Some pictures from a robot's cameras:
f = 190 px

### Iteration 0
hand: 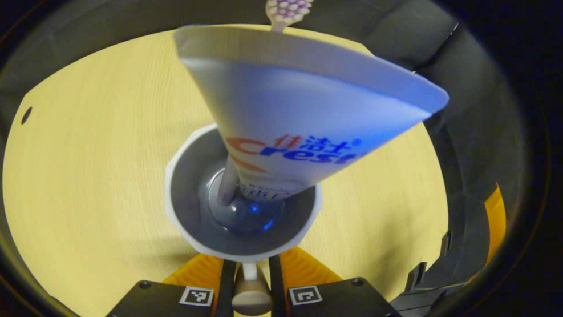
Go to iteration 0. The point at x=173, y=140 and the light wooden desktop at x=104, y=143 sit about 11.9 cm from each other.

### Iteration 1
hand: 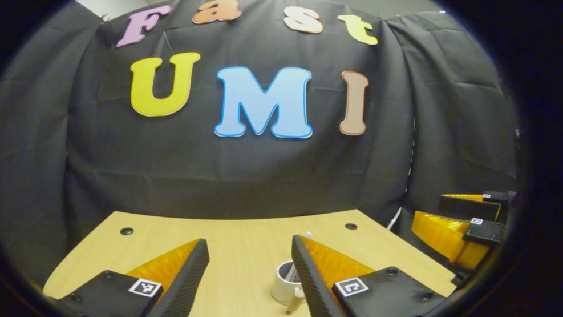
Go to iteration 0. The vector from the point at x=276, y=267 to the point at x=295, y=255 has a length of 2.2 cm.
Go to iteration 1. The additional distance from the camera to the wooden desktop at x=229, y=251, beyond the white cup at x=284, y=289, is 22.2 cm.
